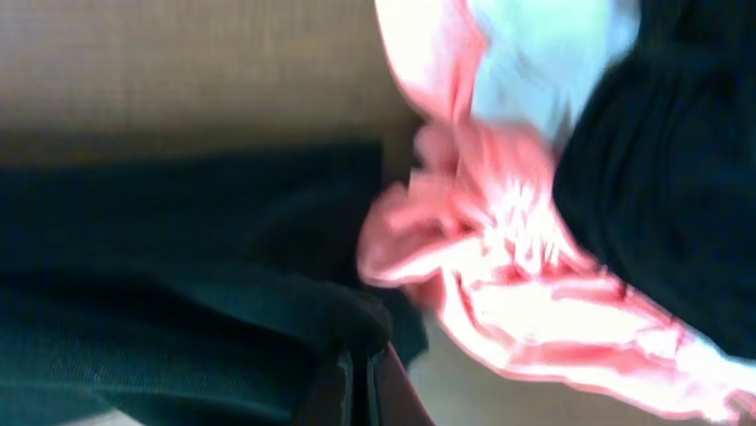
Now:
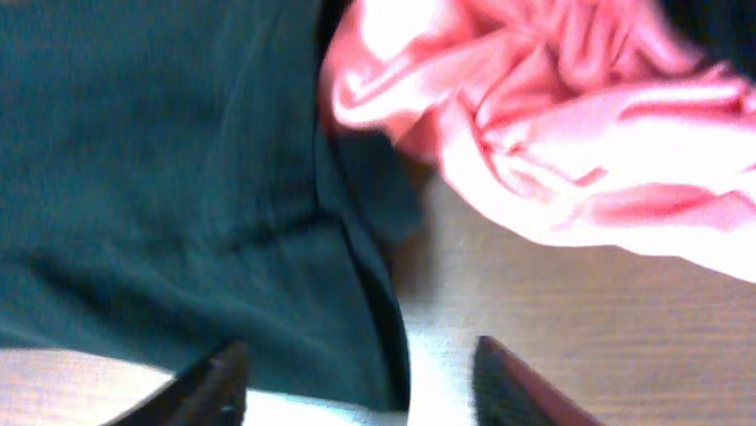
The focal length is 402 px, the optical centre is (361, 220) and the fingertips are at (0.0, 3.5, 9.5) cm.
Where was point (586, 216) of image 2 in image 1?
[536, 357]
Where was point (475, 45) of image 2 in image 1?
[459, 240]
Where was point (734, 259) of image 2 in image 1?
[636, 395]
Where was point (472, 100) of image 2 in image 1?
[459, 273]
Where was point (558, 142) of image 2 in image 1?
[514, 307]
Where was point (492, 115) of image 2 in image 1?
[472, 284]
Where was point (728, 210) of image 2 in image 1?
[627, 361]
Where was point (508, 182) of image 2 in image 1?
[482, 329]
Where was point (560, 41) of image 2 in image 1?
[514, 244]
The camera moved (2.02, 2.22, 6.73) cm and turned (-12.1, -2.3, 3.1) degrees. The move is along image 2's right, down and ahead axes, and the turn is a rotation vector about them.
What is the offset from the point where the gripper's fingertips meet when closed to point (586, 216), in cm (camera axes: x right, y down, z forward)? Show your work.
Same point in image 1: (536, 357)
Lens distortion: small
Without the rotation = (536, 357) rotated by (12.1, 2.3, -3.1) degrees = (552, 259)
Parallax in y = 259 - 216 = 43 px
Pixels from centre = 259 - 220 = 39 px
Depth = (focal length * move down - pixels from centre * move ahead) / parallax = (402 * 2.22 - 39 * 6.73) / 43 = (892.44 - 262.47) / 43 = 629.97 / 43 = 14.7 cm
Right of the camera = (x - centre x) * depth / focal length = (586 - 361) * 14.7 / 402 = 8.2 cm
Down from the camera = (y - centre y) * depth / focal length = (216 - 220) * 14.7 / 402 = -0.1 cm
Offset = (right, down, depth) - fingertips = (8.2, -0.1, 14.7) - (0.0, 3.5, 9.5) = (8.2, -3.6, 5.2) cm
Would closing now pinch that exact spot? no
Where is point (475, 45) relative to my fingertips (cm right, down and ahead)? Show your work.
Same point in image 1: (459, 240)
Lens distortion: small
Without the rotation = (459, 240) rotated by (12.1, 2.3, -3.1) degrees = (476, 148)
Parallax in y = 148 - 45 = 103 px
Pixels from centre = 148 - 220 = -72 px
Depth = (focal length * move down - pixels from centre * move ahead) / parallax = (402 * 2.22 - (-72) * 6.73) / 103 = (892.44 - (-484.56)) / 103 = 1377 / 103 = 13.4 cm
Right of the camera = (x - centre x) * depth / focal length = (475 - 361) * 13.4 / 402 = 3.8 cm
Down from the camera = (y - centre y) * depth / focal length = (45 - 220) * 13.4 / 402 = -5.8 cm
Offset = (right, down, depth) - fingertips = (3.8, -5.8, 13.4) - (0.0, 3.5, 9.5) = (3.8, -9.3, 3.9) cm
Would closing now pinch that exact spot? no
